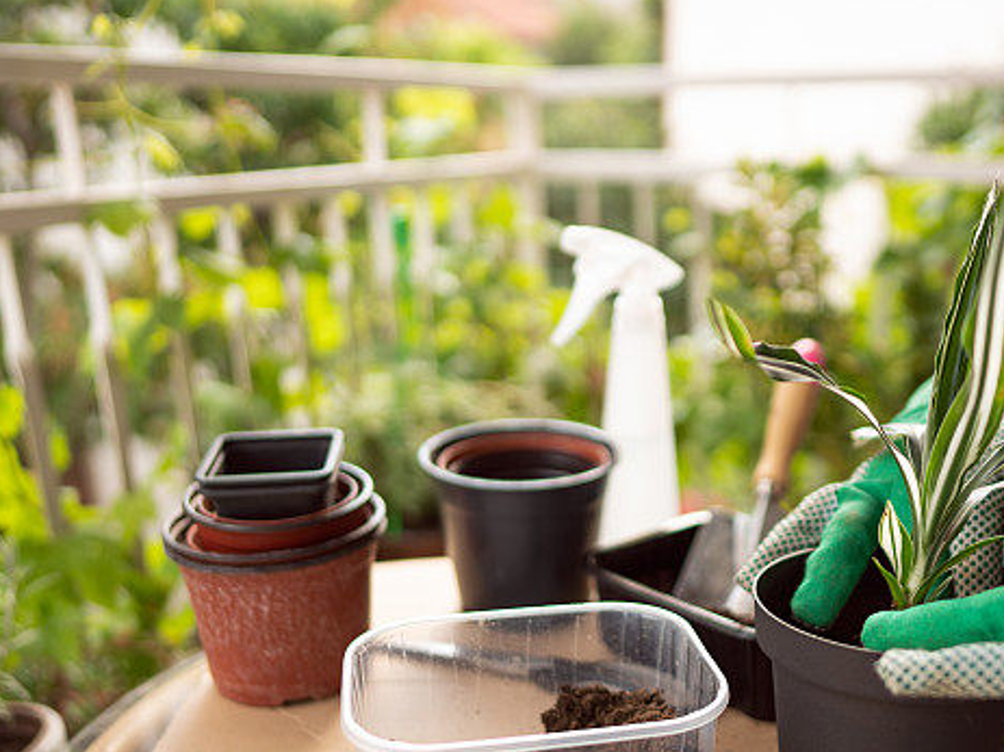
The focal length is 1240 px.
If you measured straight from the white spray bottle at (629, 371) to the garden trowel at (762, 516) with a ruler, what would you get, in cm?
Approximately 13.3 cm.
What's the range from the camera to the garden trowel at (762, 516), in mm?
I'd say 665 mm.
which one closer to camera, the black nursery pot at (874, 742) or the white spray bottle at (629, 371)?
That would be the black nursery pot.
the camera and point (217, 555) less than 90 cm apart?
yes
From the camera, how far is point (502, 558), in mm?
I'd estimate 634 mm.
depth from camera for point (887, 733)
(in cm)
Depth: 46.1 cm.
